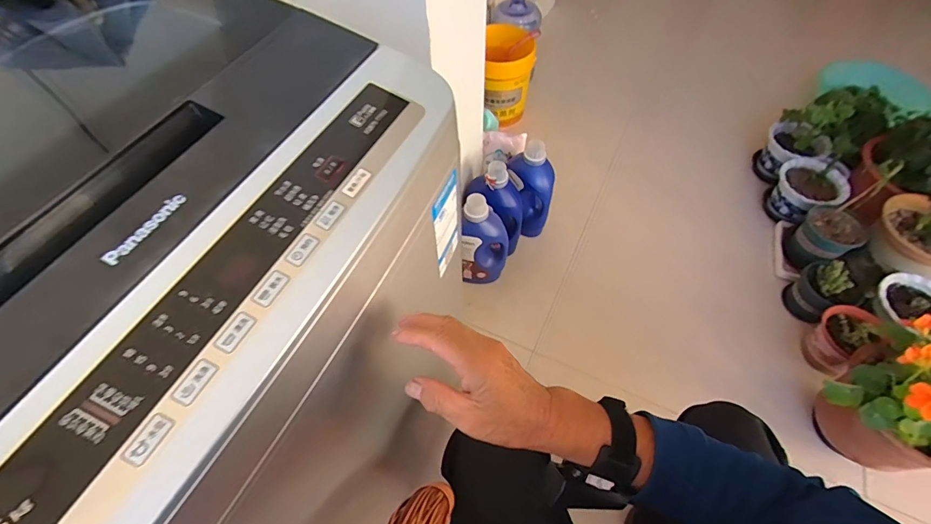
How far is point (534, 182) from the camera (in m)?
1.193
